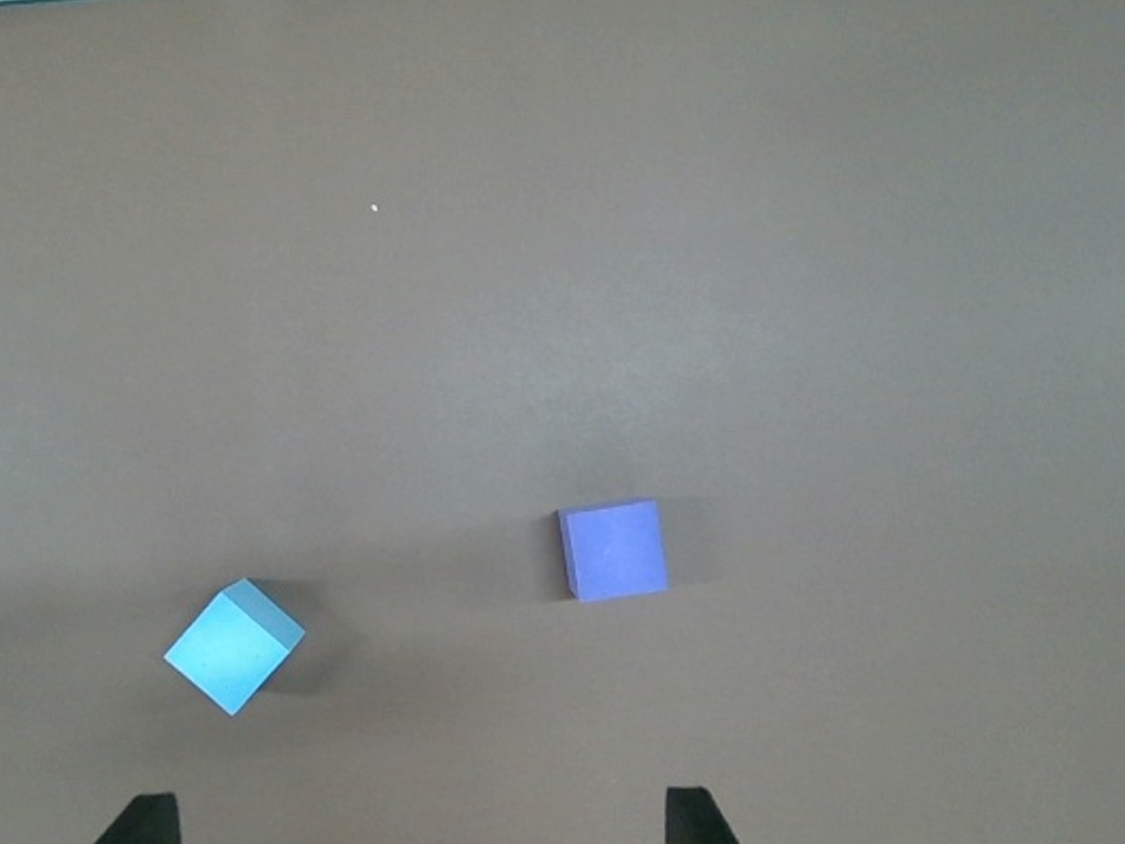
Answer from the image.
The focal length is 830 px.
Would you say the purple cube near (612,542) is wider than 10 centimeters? Nope.
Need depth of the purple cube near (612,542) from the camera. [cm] 53.8 centimeters.
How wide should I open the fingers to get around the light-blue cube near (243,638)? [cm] 7.1 centimeters.
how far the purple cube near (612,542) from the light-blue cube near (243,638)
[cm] 25.0 centimeters.
